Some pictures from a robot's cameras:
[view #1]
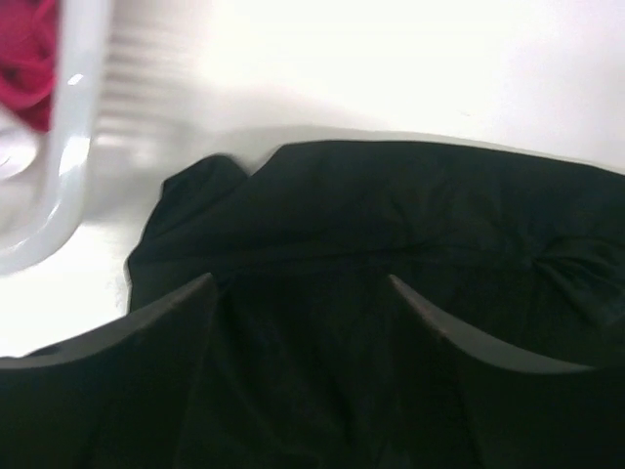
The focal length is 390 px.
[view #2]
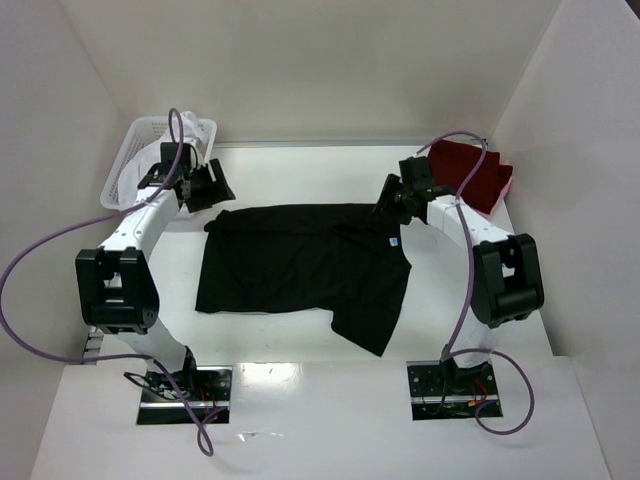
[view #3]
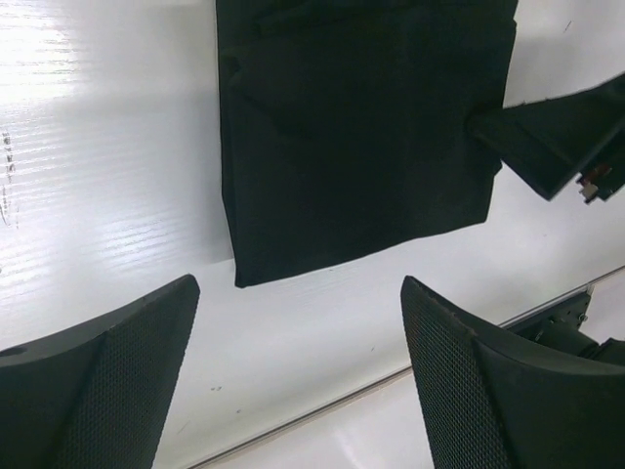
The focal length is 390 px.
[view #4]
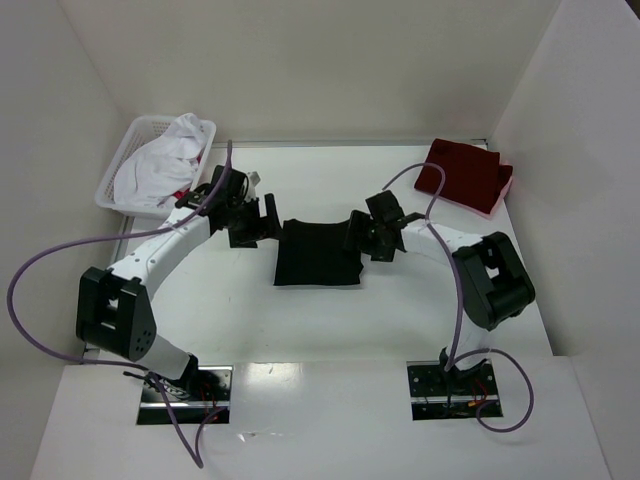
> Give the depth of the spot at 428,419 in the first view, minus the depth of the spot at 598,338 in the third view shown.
-57.6 cm.
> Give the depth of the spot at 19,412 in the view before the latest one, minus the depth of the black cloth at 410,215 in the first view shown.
-25.1 cm.
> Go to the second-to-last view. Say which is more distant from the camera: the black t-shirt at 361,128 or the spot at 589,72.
The spot at 589,72.
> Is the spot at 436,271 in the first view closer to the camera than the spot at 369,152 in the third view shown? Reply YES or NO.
NO.
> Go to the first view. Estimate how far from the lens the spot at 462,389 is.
7.5 cm.
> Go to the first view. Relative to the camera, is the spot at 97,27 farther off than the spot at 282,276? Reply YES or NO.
NO.
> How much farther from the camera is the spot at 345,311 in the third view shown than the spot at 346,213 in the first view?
6.3 cm.
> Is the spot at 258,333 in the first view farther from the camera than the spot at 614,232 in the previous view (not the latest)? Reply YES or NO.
NO.
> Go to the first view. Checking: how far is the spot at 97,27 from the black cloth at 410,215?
24.2 cm.
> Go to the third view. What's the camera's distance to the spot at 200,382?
31.0 cm.
